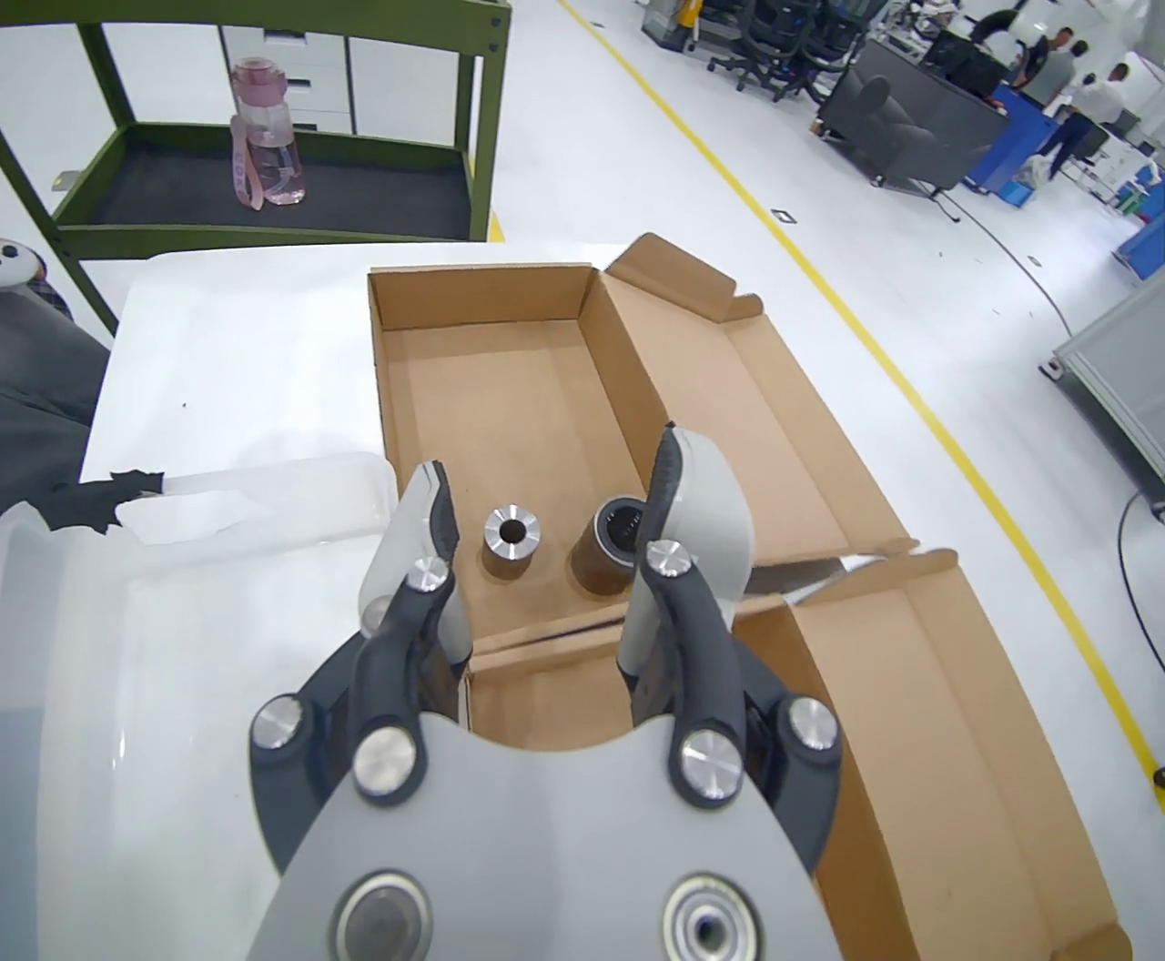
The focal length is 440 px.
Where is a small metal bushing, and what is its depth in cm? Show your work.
Position in the image: (511, 535)
Edge pixels: (483, 530), (532, 553)
Span in the image = sqrt((532 - 483)^2 + (553 - 530)^2) = 54 px
Physical span: about 3.6 cm
Distance = focal length * physical span / span in the image = 440 * 3.6 / 54 = 29.3 cm
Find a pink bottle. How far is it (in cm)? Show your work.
Position in the image: (257, 81)
Edge pixels: (255, 59), (280, 204)
Span in the image = sqrt((280 - 255)^2 + (204 - 59)^2) = 147 px
Physical span: about 21.6 cm
Distance = focal length * physical span / span in the image = 440 * 21.6 / 147 = 64.7 cm
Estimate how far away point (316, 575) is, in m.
0.304
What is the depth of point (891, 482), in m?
1.303
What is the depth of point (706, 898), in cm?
4.5
